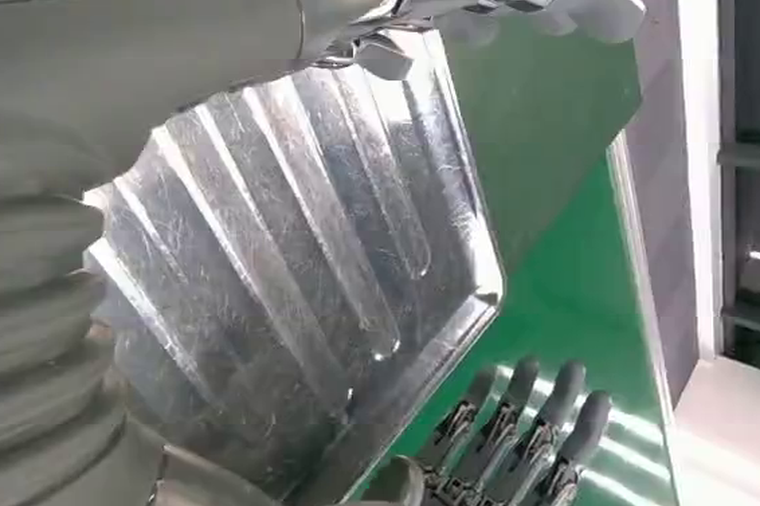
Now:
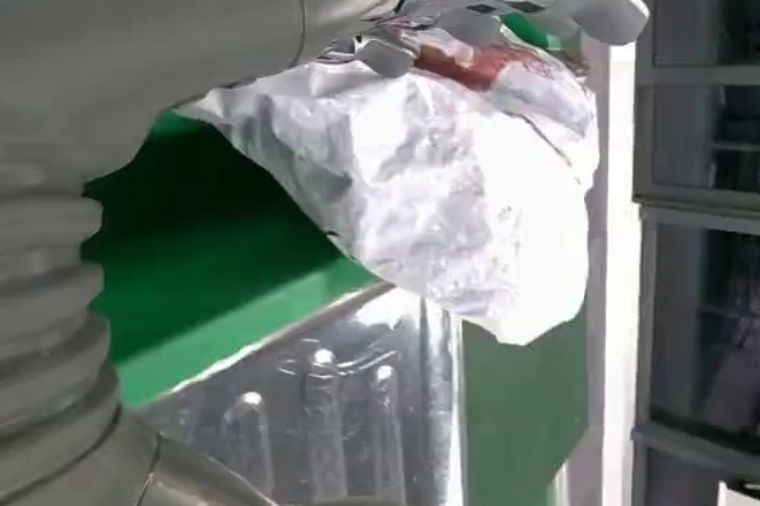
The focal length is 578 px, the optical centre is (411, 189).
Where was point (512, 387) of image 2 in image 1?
[534, 41]
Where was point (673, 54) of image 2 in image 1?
out of view
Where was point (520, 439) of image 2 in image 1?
[555, 103]
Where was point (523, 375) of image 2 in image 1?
[546, 29]
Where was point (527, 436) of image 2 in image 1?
[564, 101]
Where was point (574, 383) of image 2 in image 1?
[618, 50]
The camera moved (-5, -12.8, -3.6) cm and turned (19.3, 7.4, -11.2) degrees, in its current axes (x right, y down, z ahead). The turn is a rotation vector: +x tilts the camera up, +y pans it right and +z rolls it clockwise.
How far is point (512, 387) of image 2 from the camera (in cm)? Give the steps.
In image 1: (534, 41)
Lens distortion: small
Corrected for the turn = (534, 41) rotated by (-19.3, -7.4, 11.2) degrees = (462, 257)
Disparity in y = 257 - 387 = -130 px
Pixels from centre = 257 - 189 = 68 px
Depth = (focal length * move down - pixels from centre * move ahead) / disparity = (578 * (-12.8) - 68 * (-3.6)) / (-130) = (-7398.4 - (-244.8)) / (-130) = -7153.6 / (-130) = 55.0 cm
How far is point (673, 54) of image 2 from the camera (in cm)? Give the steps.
In image 1: out of view, so can't triangulate
Estimated depth: about 236.2 cm
